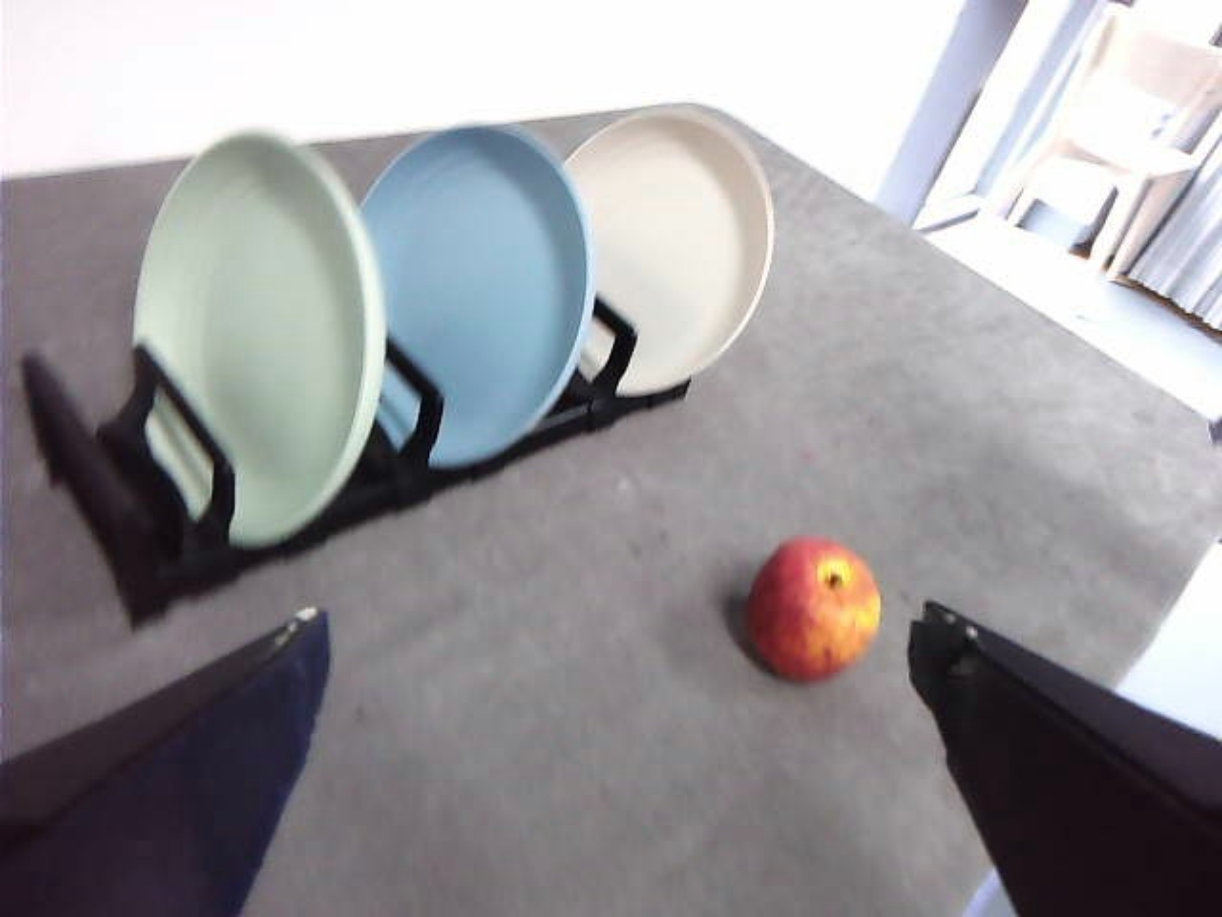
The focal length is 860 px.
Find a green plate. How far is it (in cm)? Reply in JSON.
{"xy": [264, 329], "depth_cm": 46.6}
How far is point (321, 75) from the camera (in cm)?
76.7
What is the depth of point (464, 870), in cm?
38.0
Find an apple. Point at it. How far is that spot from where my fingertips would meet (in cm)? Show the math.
Where the fingertips would meet: at (624, 634), depth ≈ 13.3 cm
Apple: at (814, 608), depth ≈ 46.5 cm
Forward = object depth - fingertip depth = 46.5 - 13.3 = 33.2 cm
Right of the fingertips ≈ 10.1 cm
Down from the fingertips ≈ 5.3 cm
Straight-line distance = sqrt(forward^2 + right^2 + down^2) = sqrt(33.2^2 + 10.1^2 + 5.3^2) = 35.1 cm
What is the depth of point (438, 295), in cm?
54.7
